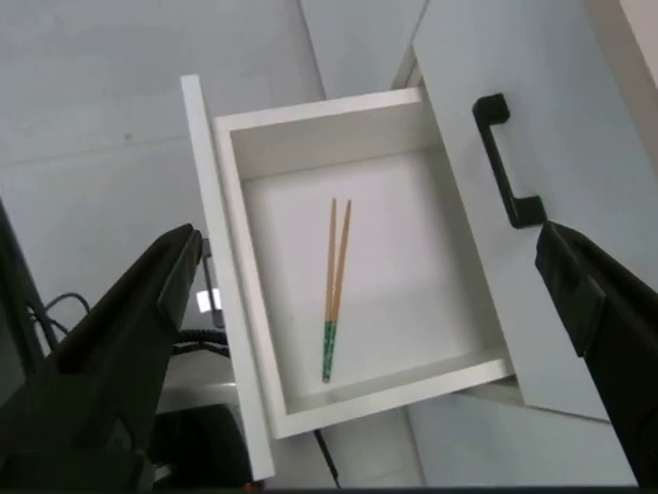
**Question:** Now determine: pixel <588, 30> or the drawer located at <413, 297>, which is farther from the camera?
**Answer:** The drawer located at <413, 297>.

